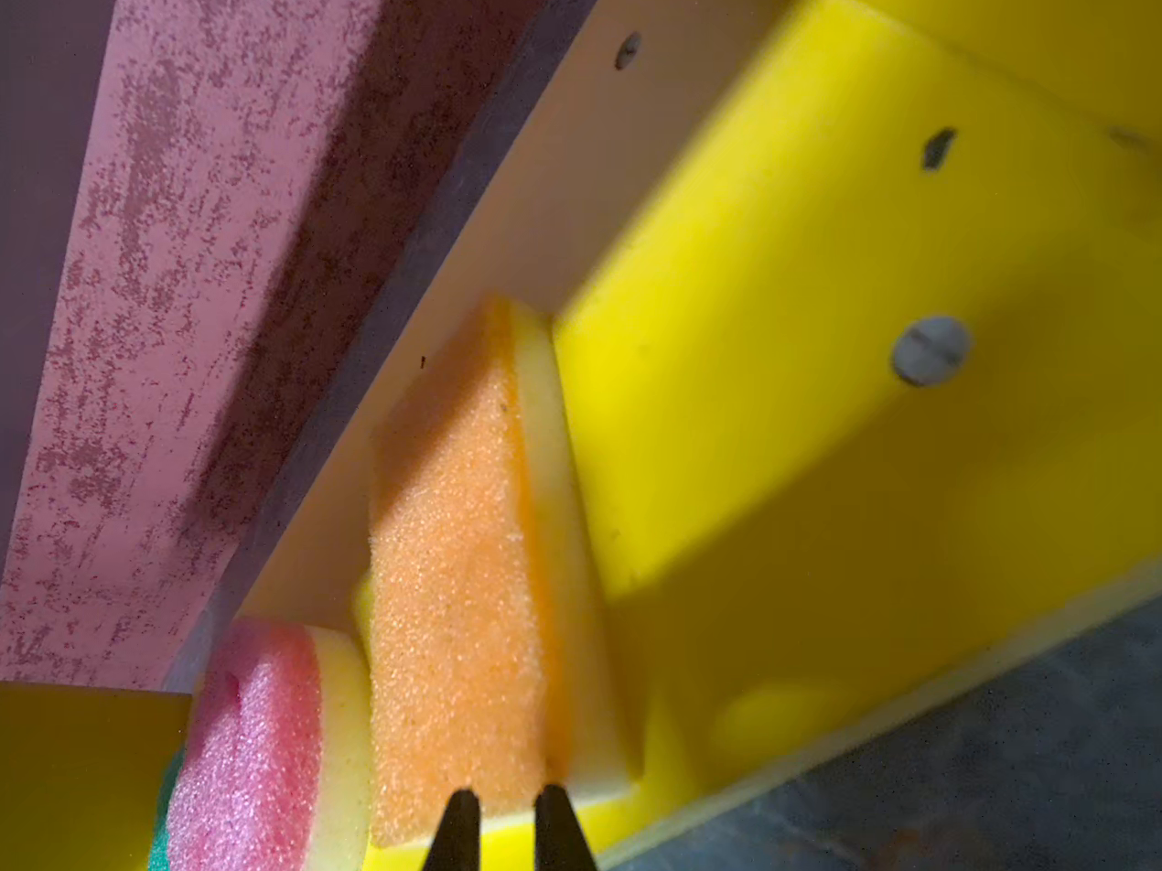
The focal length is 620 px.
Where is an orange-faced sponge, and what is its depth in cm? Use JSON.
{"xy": [487, 646], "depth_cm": 12.8}
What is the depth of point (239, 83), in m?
0.289
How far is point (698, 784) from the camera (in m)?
0.107
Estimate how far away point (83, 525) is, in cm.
48.3
